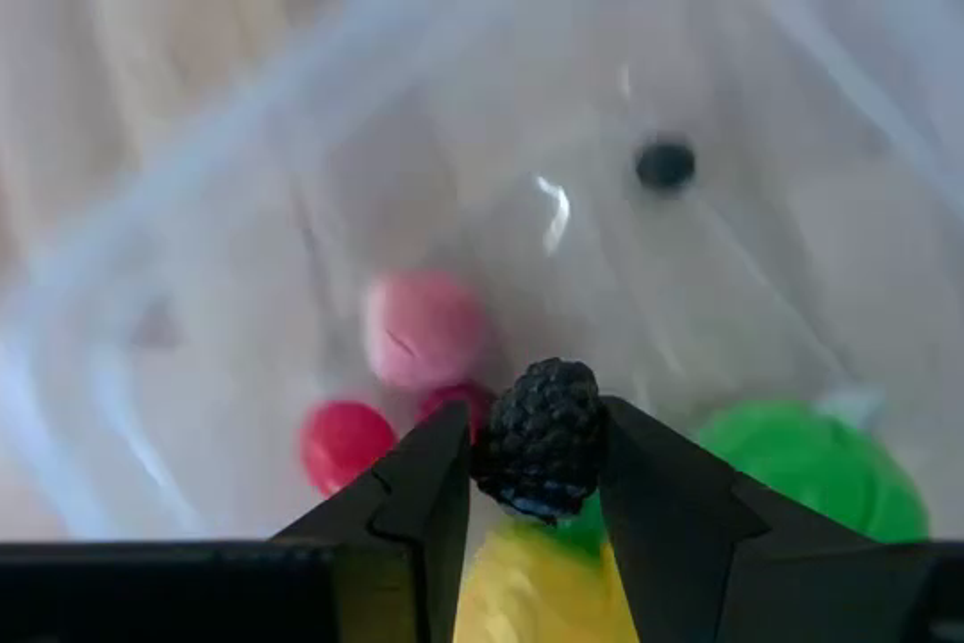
How much is the width of the tiny dark bead at pixel (x=666, y=165), in metres? Answer in a sentence.
The true width of the tiny dark bead at pixel (x=666, y=165) is 0.017 m.
From this vantage point, how far off is the tiny dark bead at pixel (x=666, y=165), in metres? Answer in a sentence.
In camera coordinates, the tiny dark bead at pixel (x=666, y=165) has a depth of 0.162 m.
